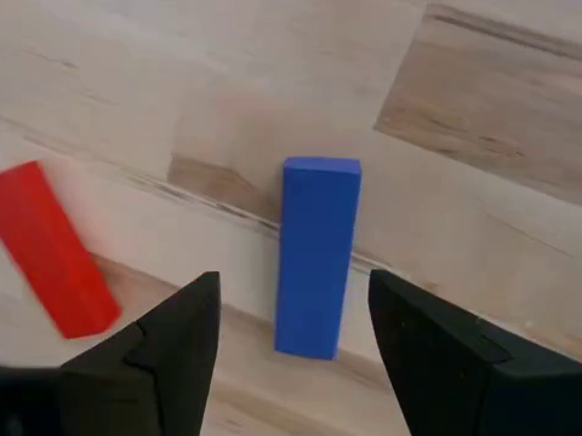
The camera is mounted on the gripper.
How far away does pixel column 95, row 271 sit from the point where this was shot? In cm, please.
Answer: 16.0
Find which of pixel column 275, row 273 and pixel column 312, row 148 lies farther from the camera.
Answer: pixel column 275, row 273
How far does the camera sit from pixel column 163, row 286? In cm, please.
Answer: 16.3
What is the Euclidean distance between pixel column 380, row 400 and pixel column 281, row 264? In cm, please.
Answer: 8.1
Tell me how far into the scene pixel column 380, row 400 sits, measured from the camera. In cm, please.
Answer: 17.1
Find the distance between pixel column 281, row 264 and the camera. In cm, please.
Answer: 14.0
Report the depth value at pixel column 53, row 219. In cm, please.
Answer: 14.8
